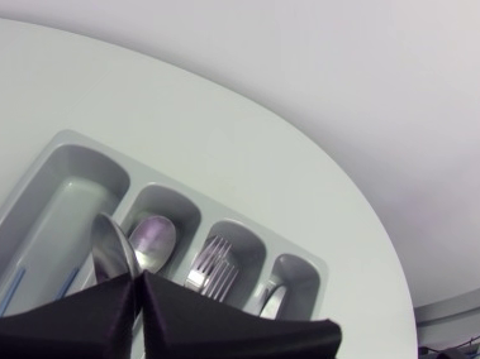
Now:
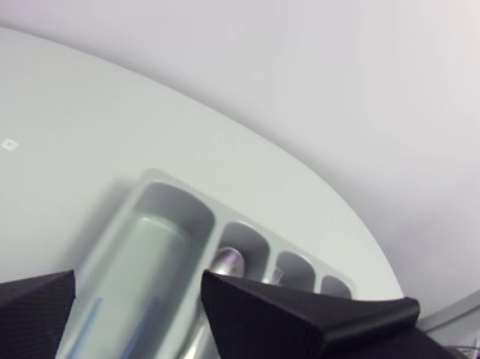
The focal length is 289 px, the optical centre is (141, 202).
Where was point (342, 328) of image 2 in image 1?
on the gripper
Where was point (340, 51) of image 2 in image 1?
out of view
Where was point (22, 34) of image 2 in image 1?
out of view
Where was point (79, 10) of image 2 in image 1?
out of view
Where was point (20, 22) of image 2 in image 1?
out of view
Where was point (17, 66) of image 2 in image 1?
out of view
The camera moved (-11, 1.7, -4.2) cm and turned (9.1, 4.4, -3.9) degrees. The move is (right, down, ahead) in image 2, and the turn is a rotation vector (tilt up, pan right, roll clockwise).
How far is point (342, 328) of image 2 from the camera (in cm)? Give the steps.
Same point in image 1: it moves with the camera, so can't triangulate
Depth by eye ≈ 4.1 cm
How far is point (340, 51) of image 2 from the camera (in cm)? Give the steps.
Same point in image 1: out of view, so can't triangulate
Depth by eye ≈ 30.6 cm
